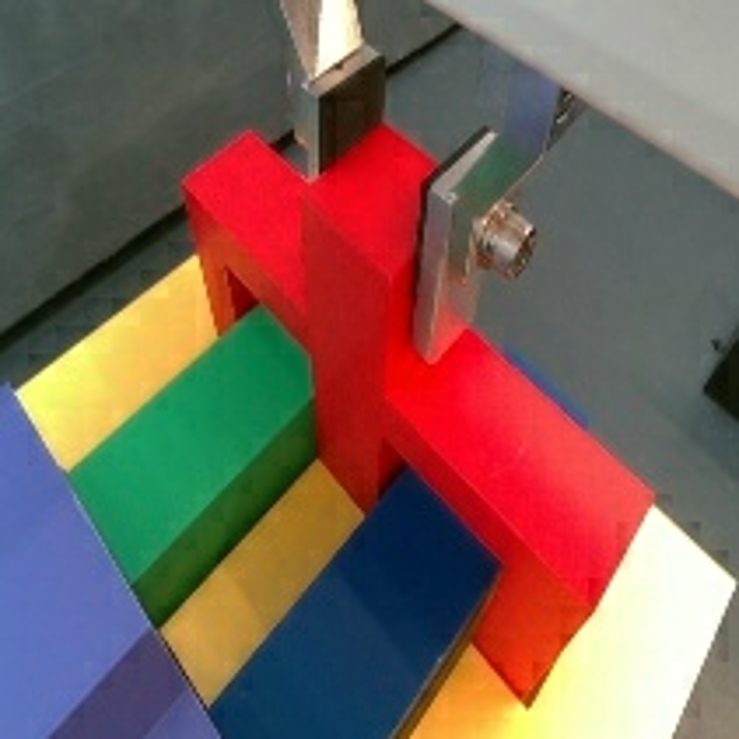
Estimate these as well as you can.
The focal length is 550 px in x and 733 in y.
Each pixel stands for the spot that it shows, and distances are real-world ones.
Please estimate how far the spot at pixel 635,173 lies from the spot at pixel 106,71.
The distance is about 349 millimeters.
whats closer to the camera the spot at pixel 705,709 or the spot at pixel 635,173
The spot at pixel 705,709 is closer.
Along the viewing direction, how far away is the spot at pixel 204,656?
It's roughly 169 millimeters from the lens.
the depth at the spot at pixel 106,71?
Roughly 304 millimeters from the viewpoint.
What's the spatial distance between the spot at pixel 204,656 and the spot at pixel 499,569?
Roughly 94 millimeters in a straight line.
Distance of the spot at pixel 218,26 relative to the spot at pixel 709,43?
Looks like 338 millimeters.
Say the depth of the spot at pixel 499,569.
142 millimeters.
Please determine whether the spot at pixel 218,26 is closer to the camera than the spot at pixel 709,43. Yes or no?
no
